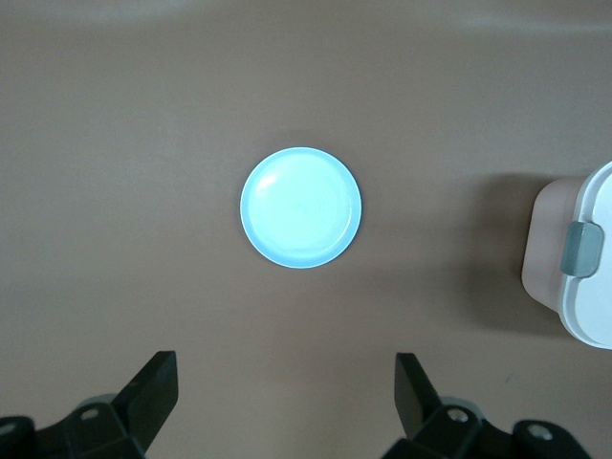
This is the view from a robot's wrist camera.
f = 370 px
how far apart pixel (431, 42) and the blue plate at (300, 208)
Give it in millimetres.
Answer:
323 mm
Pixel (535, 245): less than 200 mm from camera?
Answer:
No
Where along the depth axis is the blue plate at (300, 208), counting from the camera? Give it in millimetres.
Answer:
583 mm
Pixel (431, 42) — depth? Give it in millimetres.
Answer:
560 mm
